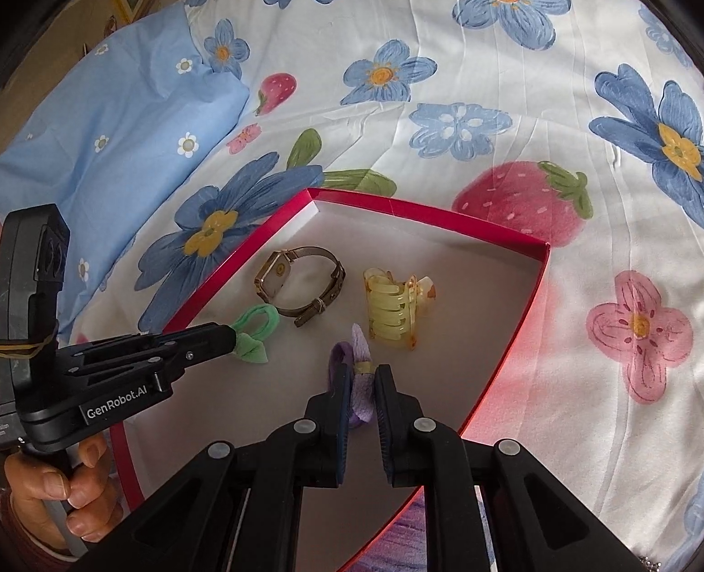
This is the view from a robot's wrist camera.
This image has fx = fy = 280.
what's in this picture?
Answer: Black grippers are reaching into a shallow box holding a watch, a claw clip and a couple of hair ties, with the box sitting on floral fabric.
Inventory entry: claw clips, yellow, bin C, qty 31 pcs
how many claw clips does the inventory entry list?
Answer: 31 pcs
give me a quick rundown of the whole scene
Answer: Two black gripper devices are working over a shallow white box with a red rim, one at a green hair tie and the other at a purple one. A watch with a brown strap and a yellowish claw clip are also in the box. A hand holds the device on the left, and there's light blue fabric with small white flowers at the upper left.
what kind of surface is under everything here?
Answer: It's a white fabric, likely a bedsheet, printed with flowers and strawberries.
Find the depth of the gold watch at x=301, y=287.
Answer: 8.0 inches
